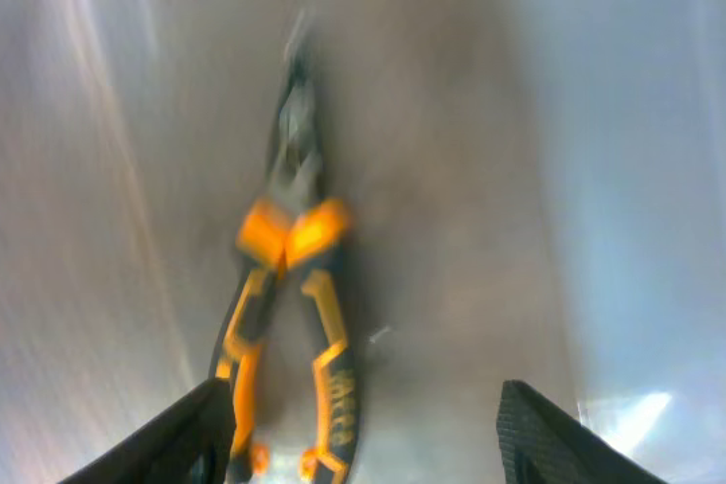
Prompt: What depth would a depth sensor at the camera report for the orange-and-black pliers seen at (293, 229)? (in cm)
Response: 17.3 cm

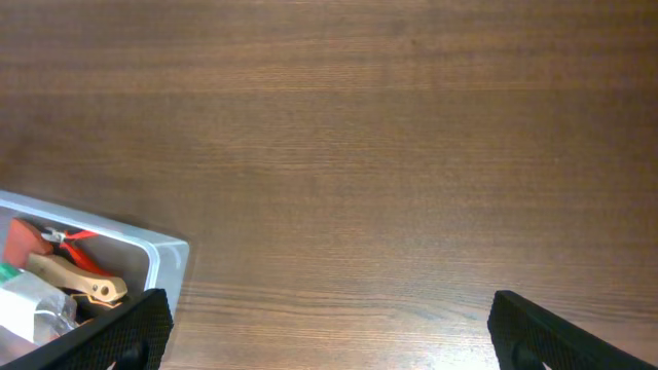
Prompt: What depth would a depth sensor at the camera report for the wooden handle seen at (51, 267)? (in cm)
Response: 38.8 cm

